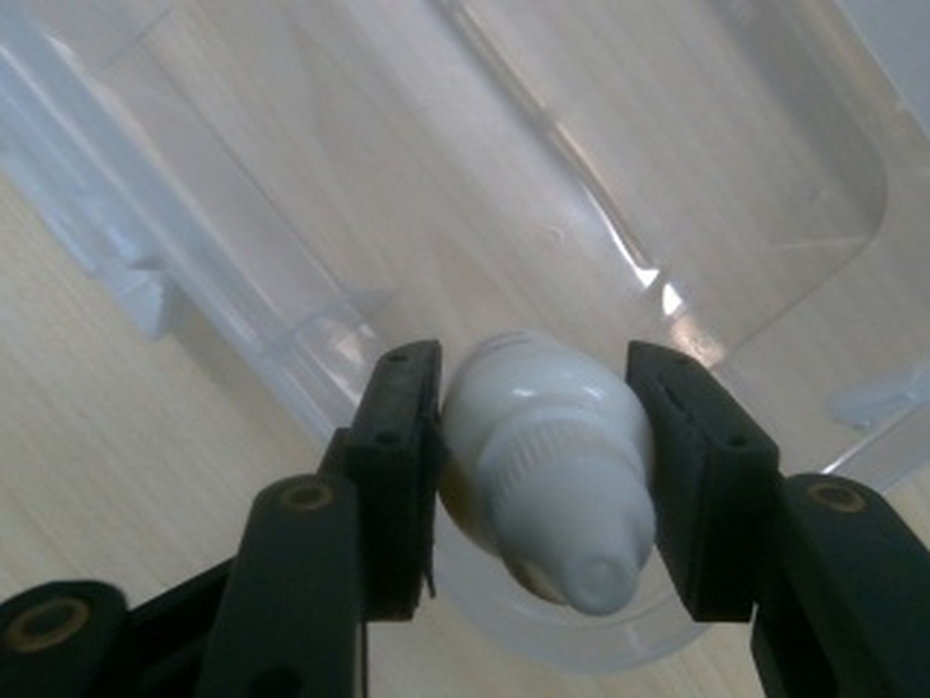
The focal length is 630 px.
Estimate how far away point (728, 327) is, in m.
0.23
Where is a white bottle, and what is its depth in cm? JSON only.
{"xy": [544, 487], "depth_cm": 7.4}
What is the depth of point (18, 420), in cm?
22.7
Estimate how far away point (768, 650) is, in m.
0.07
